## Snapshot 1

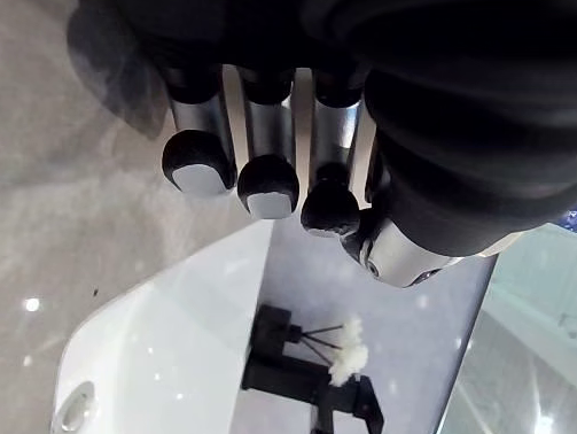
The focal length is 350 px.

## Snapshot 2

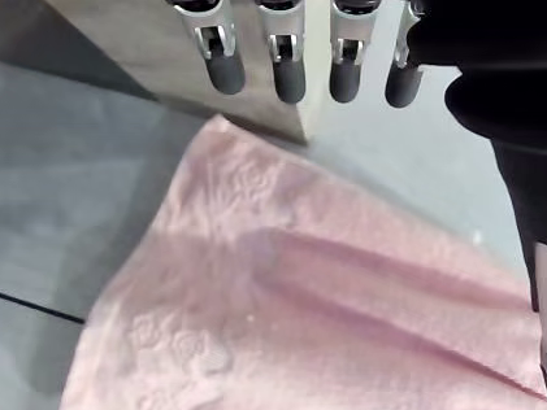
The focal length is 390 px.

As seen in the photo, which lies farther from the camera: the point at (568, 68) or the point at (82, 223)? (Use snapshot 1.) point at (82, 223)
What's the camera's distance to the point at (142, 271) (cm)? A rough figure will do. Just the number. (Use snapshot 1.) 13
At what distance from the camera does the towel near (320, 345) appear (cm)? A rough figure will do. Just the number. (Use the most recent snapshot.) 28
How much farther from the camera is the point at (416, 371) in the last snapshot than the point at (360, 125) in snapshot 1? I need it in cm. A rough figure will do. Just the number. 17
